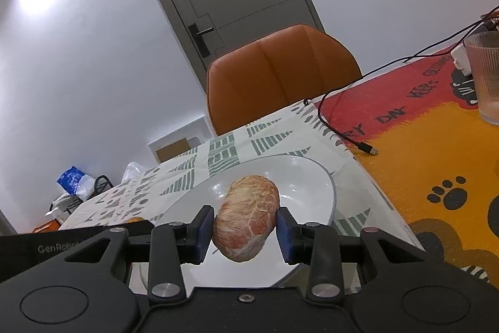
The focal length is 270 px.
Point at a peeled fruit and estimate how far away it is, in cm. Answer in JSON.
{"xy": [246, 216], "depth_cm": 11.8}
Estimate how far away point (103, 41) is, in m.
1.547
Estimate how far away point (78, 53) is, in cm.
155.4
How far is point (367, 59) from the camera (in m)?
1.229
